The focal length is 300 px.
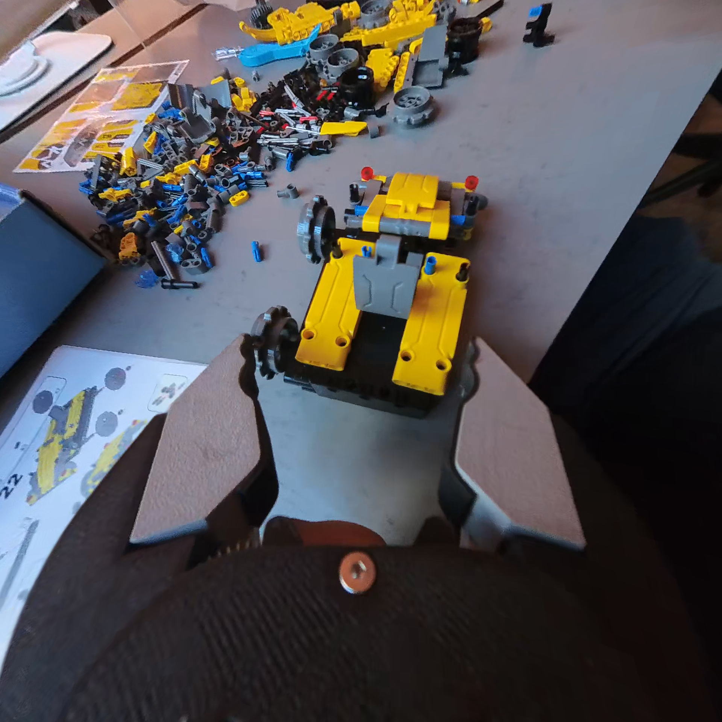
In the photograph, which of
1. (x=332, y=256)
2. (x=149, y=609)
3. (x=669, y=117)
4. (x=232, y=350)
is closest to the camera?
(x=149, y=609)

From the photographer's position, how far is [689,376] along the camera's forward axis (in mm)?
169

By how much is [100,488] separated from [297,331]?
3.85 inches

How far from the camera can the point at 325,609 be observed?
0.150 feet

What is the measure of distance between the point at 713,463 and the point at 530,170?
0.201 meters

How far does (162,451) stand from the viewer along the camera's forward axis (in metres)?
0.075

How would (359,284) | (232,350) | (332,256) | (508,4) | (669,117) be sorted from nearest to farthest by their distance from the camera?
(232,350), (359,284), (332,256), (669,117), (508,4)

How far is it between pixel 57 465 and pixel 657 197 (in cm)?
132.0

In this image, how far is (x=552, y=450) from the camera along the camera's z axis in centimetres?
7.6

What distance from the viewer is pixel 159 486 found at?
2.65 inches

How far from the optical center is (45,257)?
0.634ft

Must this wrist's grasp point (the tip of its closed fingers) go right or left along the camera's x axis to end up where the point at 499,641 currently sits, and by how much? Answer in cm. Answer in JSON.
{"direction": "right", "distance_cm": 2.0}

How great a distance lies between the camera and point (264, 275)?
0.212 m

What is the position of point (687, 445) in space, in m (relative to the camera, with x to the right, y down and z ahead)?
(0.157, 0.040, 0.146)

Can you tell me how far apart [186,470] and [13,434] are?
0.683ft

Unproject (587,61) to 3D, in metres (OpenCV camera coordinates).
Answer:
(0.189, -0.250, 0.253)

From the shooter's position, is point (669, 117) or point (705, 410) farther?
point (669, 117)

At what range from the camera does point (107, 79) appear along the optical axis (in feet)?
1.206

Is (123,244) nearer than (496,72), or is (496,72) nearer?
(123,244)

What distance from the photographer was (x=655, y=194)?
0.847 metres

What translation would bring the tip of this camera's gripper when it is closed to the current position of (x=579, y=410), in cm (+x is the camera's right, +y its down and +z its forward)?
(16.2, 5.2, 7.2)

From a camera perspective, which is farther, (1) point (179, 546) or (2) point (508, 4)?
(2) point (508, 4)

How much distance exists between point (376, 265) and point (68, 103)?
0.495 meters

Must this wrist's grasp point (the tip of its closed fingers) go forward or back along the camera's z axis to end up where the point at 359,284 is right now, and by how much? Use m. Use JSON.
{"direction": "back", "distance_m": 0.018}

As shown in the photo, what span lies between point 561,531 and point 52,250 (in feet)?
0.961

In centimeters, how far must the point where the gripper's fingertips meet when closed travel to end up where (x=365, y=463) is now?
6.7

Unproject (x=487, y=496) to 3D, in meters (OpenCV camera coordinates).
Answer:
(0.027, 0.029, 0.065)
